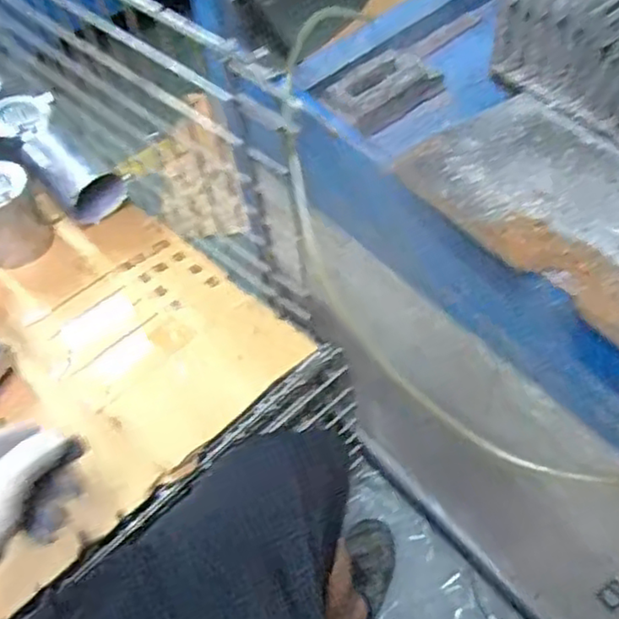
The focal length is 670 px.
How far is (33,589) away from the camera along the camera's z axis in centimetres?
67.8

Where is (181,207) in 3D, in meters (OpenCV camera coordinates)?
(-0.162, -0.129, 0.854)

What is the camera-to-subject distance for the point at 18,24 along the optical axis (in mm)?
854

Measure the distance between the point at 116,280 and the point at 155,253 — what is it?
0.066 m

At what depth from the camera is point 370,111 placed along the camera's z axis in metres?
0.749

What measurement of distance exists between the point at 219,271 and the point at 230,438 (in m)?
0.245

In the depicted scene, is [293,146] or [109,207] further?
[109,207]

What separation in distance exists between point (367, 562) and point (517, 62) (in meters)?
0.817

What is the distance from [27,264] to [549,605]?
857 mm

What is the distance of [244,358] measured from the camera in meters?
0.838

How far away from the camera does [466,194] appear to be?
51.4 centimetres

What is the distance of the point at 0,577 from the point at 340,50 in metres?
0.695

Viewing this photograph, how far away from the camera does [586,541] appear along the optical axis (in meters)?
0.724

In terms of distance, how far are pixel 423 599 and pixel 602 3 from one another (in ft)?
3.117

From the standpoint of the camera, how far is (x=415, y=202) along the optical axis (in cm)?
52.9

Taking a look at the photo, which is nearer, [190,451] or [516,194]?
[516,194]

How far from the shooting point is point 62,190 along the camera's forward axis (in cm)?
93.3

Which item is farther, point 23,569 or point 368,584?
point 368,584

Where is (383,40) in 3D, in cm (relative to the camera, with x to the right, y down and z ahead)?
(9.4, -33.8, 84.0)

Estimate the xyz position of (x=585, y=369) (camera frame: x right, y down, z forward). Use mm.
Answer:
(219, 48, 522)

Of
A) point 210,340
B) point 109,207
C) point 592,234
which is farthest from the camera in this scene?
point 109,207

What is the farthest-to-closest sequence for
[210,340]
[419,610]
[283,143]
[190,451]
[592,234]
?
[419,610], [210,340], [190,451], [283,143], [592,234]

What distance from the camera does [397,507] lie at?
1.187m
